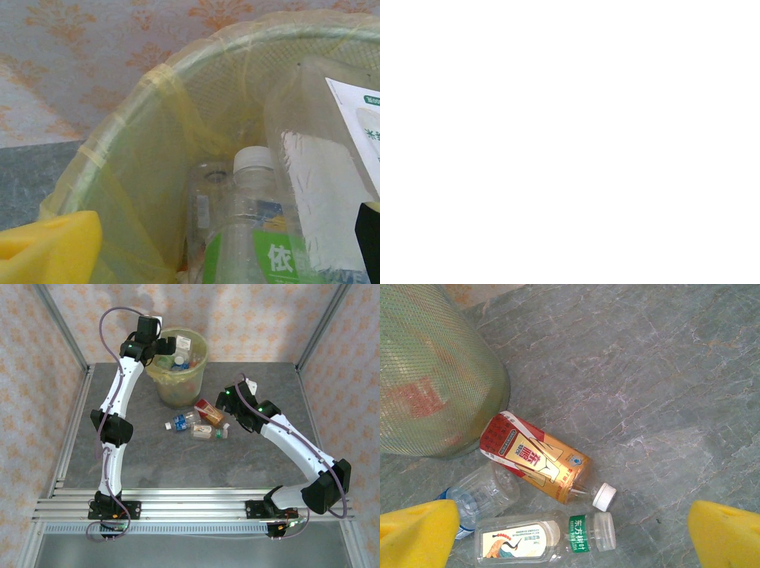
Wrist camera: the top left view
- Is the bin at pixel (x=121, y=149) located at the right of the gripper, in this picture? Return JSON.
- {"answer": false}
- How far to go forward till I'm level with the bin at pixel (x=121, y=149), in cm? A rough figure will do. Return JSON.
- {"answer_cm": 4}
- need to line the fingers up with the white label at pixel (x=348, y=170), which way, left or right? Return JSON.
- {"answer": "right"}
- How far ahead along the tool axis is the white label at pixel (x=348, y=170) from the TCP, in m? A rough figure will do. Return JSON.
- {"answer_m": 0.03}
